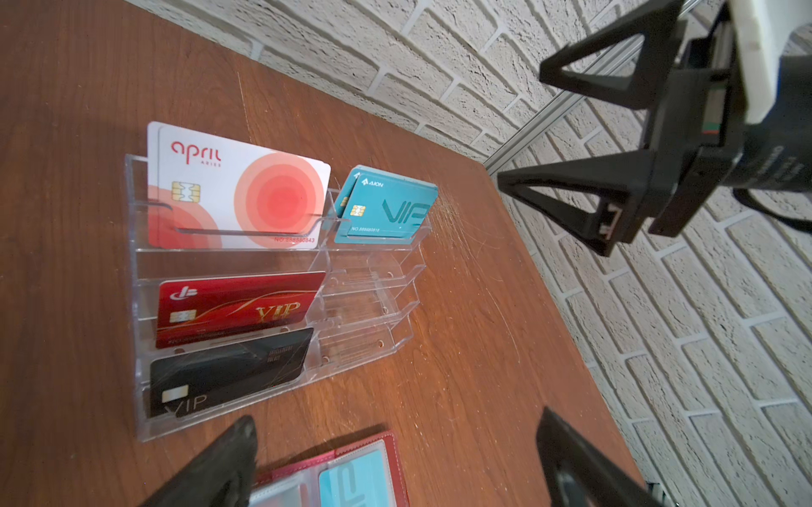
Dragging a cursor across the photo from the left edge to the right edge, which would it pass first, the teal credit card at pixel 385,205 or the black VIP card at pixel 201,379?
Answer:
The black VIP card.
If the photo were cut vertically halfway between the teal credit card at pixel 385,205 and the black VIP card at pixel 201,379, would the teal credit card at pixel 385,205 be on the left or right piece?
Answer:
Right.
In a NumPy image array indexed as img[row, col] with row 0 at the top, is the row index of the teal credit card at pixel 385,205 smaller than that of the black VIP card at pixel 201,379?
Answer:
Yes.
